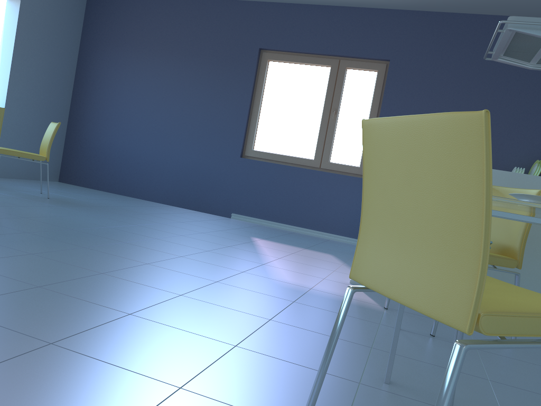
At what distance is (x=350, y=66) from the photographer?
507cm

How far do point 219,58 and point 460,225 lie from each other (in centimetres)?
507

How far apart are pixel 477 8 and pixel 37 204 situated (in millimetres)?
4373

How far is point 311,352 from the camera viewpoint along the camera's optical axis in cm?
152

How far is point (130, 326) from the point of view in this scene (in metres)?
1.46

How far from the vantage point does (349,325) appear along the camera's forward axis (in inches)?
74.9

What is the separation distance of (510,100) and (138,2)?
444 centimetres

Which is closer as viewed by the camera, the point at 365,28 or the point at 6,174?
the point at 365,28

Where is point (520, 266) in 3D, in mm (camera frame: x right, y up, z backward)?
(1113, -284, -2088)

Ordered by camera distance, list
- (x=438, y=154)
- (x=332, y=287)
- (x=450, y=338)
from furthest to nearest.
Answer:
(x=332, y=287) > (x=450, y=338) > (x=438, y=154)

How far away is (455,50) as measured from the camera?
4704mm

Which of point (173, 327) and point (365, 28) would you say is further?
point (365, 28)

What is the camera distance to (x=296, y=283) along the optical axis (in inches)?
99.6

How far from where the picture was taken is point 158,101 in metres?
5.73

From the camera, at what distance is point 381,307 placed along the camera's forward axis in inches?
91.6

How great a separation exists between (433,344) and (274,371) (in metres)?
0.83

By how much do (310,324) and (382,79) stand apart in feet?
12.3

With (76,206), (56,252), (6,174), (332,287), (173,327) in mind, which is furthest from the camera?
(6,174)

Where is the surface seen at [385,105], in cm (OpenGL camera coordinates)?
(121, 102, -491)

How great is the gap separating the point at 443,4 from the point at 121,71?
382 centimetres

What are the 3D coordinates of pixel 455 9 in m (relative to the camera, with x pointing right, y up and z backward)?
(1.83, 1.91, -4.64)

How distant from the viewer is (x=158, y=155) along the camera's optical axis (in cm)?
573

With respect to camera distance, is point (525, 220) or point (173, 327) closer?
point (525, 220)
